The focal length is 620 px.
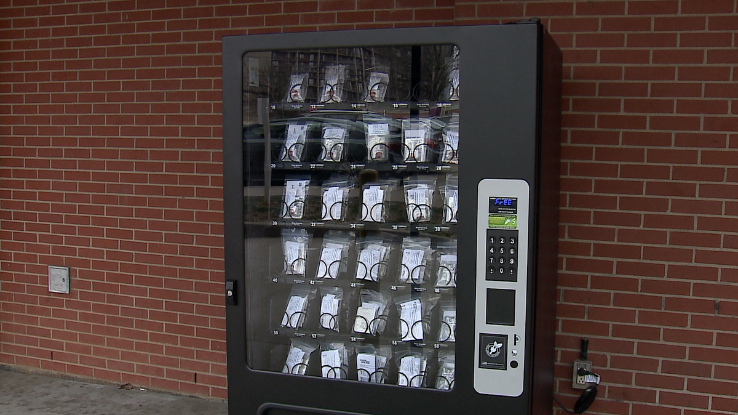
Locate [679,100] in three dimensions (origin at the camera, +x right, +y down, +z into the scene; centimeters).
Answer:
(145, -50, 289)

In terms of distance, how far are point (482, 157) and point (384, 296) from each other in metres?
0.83

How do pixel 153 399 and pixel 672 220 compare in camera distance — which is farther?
pixel 153 399

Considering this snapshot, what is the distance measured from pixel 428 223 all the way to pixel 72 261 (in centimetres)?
277

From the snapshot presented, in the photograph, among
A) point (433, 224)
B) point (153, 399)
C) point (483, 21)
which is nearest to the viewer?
point (433, 224)

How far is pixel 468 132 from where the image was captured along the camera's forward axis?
235 centimetres

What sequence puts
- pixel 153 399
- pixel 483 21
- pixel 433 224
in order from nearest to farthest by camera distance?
pixel 433 224 → pixel 483 21 → pixel 153 399

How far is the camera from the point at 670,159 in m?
2.91

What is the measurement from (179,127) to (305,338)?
1.76 m

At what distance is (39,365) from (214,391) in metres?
1.41

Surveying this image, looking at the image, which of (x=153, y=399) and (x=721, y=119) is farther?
(x=153, y=399)

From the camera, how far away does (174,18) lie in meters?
3.87

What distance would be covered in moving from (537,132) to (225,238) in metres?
1.36

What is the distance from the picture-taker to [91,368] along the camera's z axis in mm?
4211

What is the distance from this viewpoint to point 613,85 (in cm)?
296

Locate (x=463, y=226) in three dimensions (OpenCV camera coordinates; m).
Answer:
(0.36, 0.07, 2.38)

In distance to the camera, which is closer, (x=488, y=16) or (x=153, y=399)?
(x=488, y=16)

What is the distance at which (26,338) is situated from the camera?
4.38 m

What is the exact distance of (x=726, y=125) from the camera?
9.34ft

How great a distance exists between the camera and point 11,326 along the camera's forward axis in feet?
14.5

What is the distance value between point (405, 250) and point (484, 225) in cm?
47

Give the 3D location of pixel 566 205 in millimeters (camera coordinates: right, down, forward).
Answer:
(973, -8, 3045)

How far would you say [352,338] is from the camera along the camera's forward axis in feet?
9.13
